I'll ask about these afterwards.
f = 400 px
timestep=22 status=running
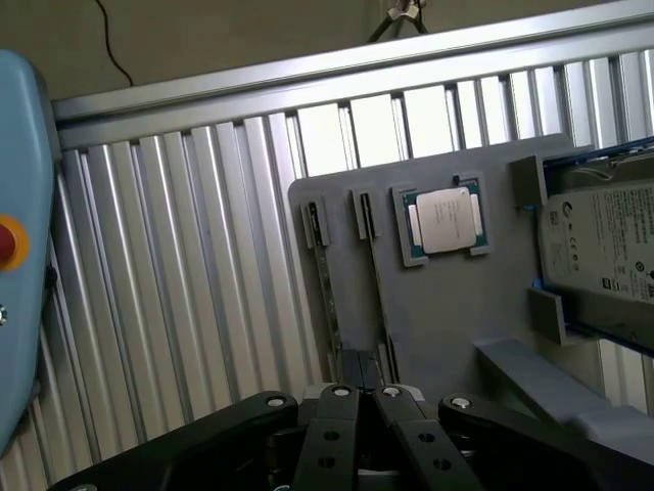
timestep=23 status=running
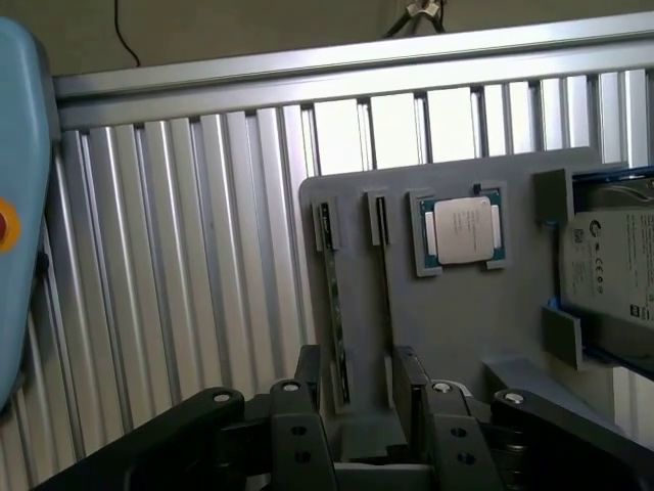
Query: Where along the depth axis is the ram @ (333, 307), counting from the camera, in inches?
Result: 10.5
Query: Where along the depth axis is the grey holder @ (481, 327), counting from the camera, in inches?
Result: 11.2
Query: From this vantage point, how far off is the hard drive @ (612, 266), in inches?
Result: 8.7
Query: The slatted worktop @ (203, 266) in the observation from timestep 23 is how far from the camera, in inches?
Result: 11.7
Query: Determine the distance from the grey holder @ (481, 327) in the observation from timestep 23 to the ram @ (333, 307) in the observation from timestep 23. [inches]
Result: 4.2
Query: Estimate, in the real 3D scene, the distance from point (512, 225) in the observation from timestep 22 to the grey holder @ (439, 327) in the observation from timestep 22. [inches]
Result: 3.6
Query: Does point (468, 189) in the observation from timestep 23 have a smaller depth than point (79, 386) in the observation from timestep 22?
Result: yes
